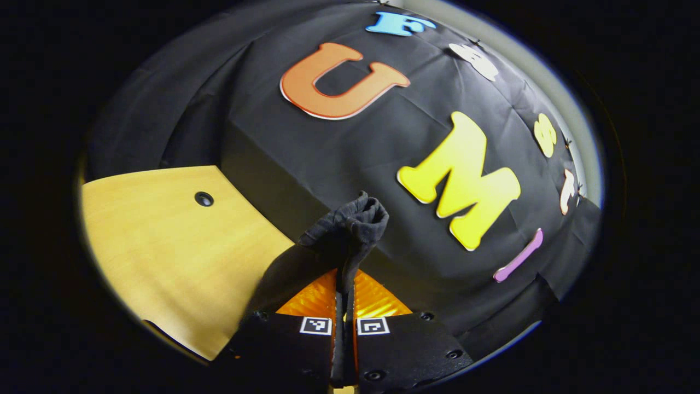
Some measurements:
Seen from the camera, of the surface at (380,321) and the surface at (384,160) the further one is the surface at (384,160).
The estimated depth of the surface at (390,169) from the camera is 35.9 centimeters.
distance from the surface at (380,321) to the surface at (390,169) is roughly 33.6 centimeters
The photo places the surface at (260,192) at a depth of 40.8 centimeters.
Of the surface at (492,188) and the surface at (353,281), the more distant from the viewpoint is the surface at (492,188).
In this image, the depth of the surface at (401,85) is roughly 33.2 centimeters.
